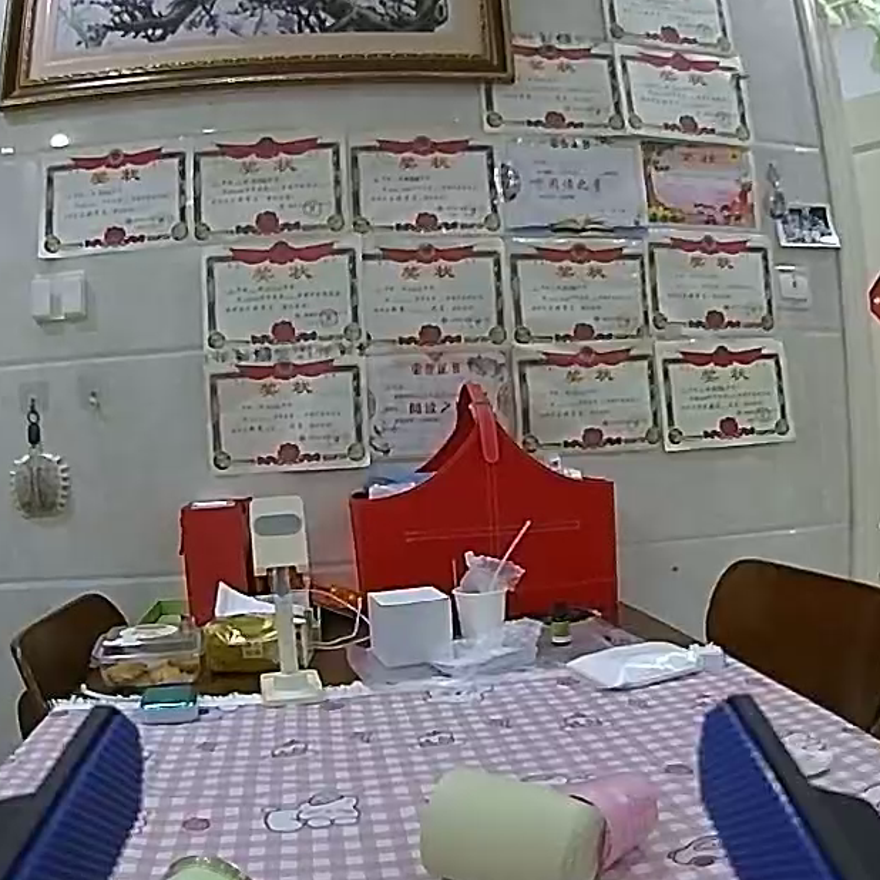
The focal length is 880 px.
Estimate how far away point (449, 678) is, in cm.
104.7
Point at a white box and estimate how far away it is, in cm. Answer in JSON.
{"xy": [409, 627], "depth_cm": 113.8}
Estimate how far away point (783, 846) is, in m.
0.088
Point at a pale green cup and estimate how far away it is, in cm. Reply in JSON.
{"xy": [513, 835], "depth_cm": 51.7}
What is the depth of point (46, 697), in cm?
97.3
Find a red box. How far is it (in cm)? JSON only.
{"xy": [482, 527], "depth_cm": 134.5}
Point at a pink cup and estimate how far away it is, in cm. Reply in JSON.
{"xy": [624, 816], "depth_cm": 54.9}
